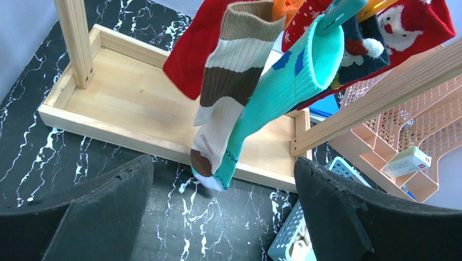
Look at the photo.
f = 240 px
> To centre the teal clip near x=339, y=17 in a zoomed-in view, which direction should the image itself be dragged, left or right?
Left
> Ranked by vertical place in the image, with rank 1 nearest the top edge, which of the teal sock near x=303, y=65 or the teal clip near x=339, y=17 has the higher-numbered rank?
The teal sock
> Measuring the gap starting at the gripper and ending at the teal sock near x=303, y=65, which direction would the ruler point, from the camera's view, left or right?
Right
